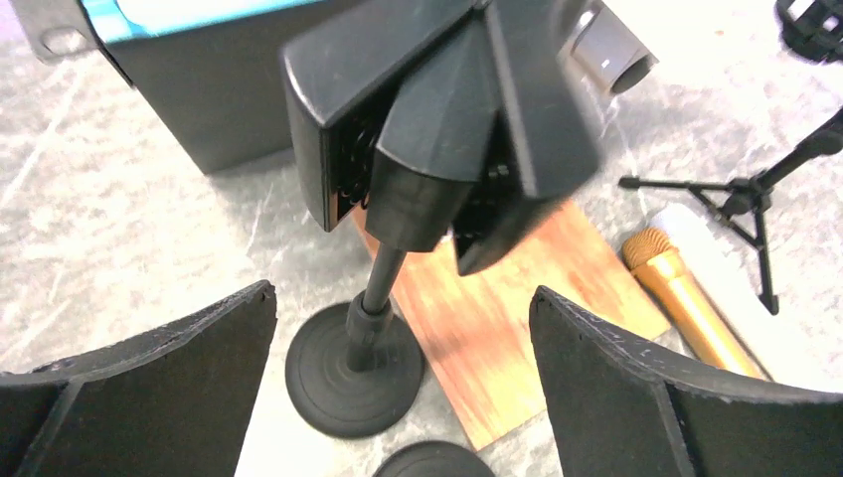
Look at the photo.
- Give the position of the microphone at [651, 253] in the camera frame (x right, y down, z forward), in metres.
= (0.219, 0.012, 0.405)
